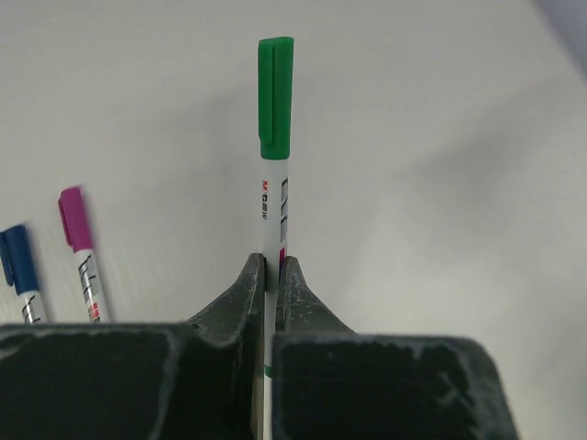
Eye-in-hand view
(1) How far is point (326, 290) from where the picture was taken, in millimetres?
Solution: 260 millimetres
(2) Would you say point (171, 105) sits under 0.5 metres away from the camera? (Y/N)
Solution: Y
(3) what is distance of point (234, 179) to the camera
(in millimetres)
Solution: 267 millimetres
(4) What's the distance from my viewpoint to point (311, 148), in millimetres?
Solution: 295 millimetres
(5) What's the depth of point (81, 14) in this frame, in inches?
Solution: 10.8 inches
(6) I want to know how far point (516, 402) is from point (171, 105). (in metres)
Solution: 0.350 metres
